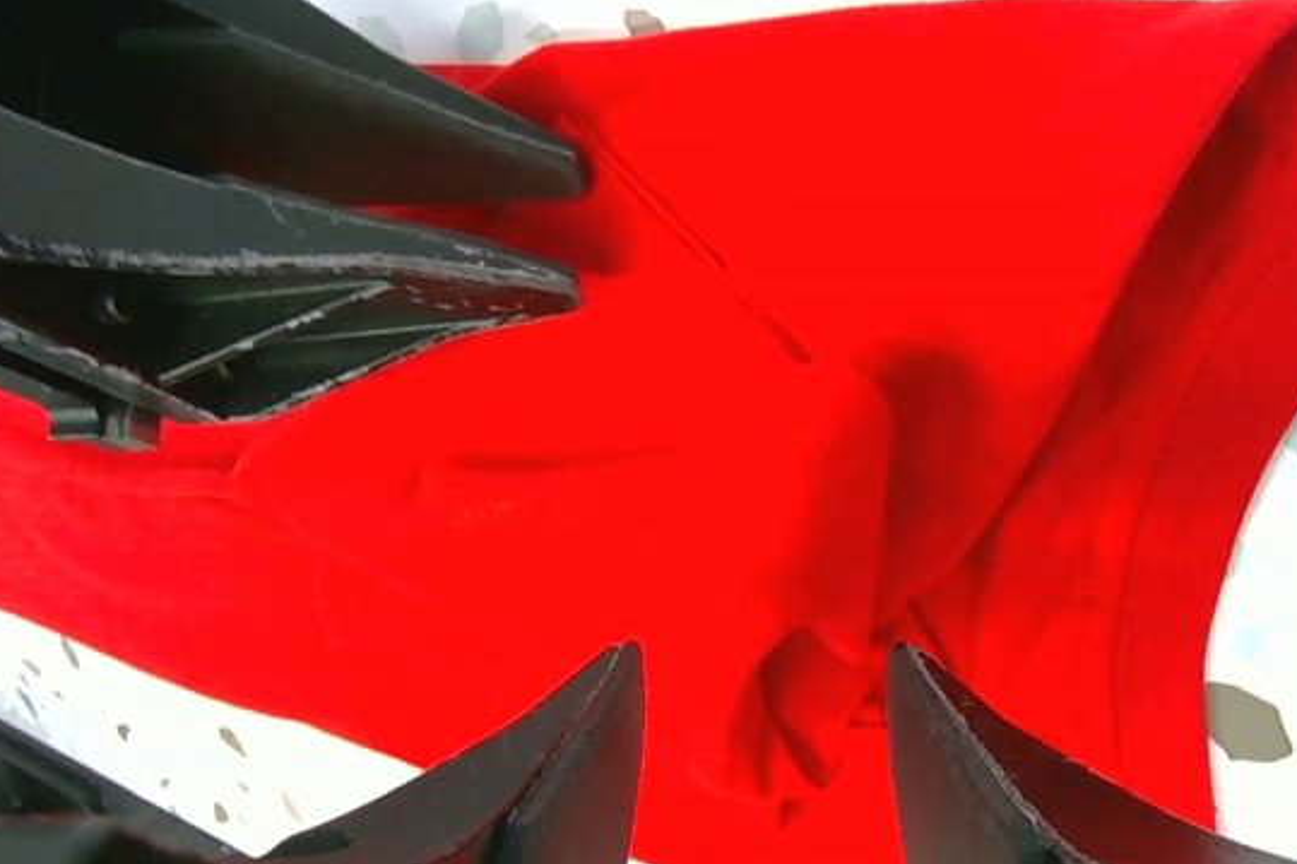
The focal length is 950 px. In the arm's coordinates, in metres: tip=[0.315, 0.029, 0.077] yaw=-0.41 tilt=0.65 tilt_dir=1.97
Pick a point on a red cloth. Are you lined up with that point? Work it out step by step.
Red cloth: pixel (975, 294)
Going straight down, the gripper lands at: (844, 586)
Gap right in the picture ≈ 0.012 m
Gap up in the picture ≈ 0.049 m
Picture right, in the arm's axes = (cos(yaw), sin(yaw)) = (cos(-0.41), sin(-0.41)) = (0.917, -0.399)
Picture up, in the arm's axes = (-sin(yaw), cos(yaw)) = (0.399, 0.917)
Move = gap right * picture right + gap up * picture up = 0.012 * (0.917, -0.399) + 0.049 * (0.399, 0.917) = (0.031, 0.040) m
Goal = tip + move = (0.315, 0.029) + (0.031, 0.040) = (0.346, 0.069) m
Length of the move = sqrt(0.031^2 + 0.040^2) = 0.051 m
Lined up (within 0.02 m)? 0.051 >= 0.02, so no
